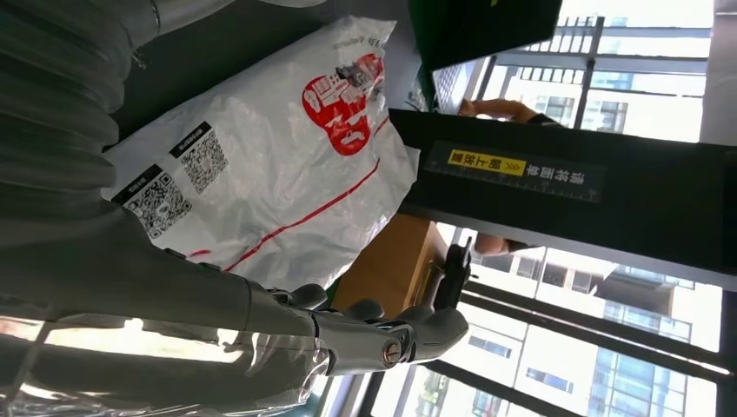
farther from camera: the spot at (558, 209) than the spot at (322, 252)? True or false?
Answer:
True.
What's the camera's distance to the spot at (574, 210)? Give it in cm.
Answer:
41.1cm.
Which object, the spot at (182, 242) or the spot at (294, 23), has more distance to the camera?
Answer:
The spot at (294, 23).
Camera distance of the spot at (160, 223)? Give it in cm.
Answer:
23.7cm.
